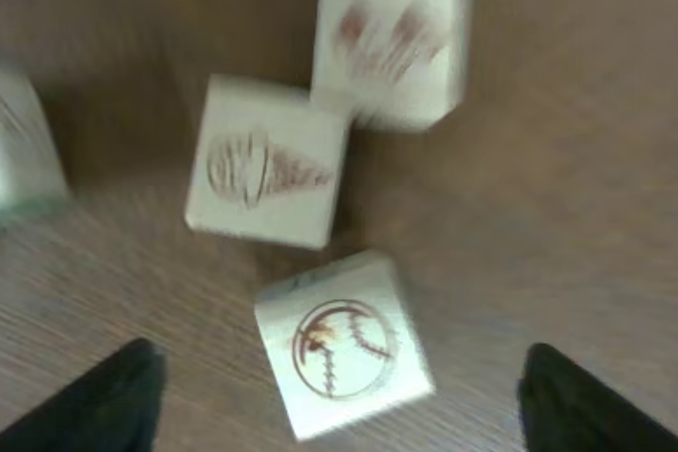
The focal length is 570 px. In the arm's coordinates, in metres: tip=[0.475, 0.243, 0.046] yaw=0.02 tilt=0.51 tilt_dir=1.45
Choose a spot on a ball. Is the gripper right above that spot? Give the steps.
Ball: pixel (342, 346)
Spot straight below the gripper: (329, 341)
Offset right in the picture ≈ 0.003 m
Offset up in the picture ≈ -0.001 m
Picture right, in the arm's axes = (cos(yaw), sin(yaw)) = (cos(0.02), sin(0.02)) = (1.000, 0.020)
Picture up, in the arm's axes = (-sin(yaw), cos(yaw)) = (-0.020, 1.000)
Move = offset right · picture right + offset up · picture up = 0.003 · (1.000, 0.020) + (-0.001) · (-0.020, 1.000) = (0.003, -0.001) m
Goal = tip + move = (0.475, 0.243) + (0.003, -0.001) = (0.478, 0.242) m
Length of the move = √(0.003² + (-0.001)²) = 0.003 m
Lined up (within 0.02 m)? 0.003 < 0.02, so yes
